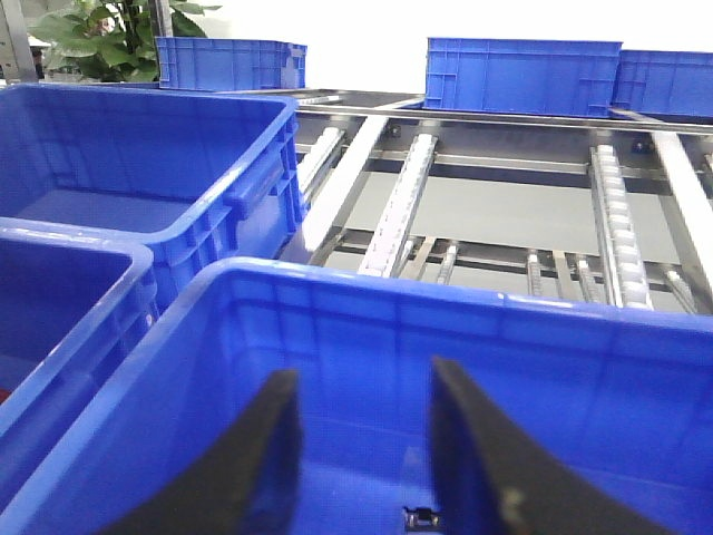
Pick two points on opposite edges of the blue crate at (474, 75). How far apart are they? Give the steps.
Actual span ≈ 43.1 cm
Edges: (427, 71), (614, 80)
Apparent span = √((614 - 427)² + (80 - 71)²) = 187 px
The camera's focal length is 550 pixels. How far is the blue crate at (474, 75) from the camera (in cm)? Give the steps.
Distance = focal length · actual span / apparent span = 550 · 43.1 / 187 = 126.8 cm
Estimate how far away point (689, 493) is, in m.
0.414
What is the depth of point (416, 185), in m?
0.867
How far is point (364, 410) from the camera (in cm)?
46.2
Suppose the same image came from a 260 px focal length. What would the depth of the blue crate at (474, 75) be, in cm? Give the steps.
Distance = focal length · actual span / apparent span = 260 · 43.1 / 187 = 59.9 cm
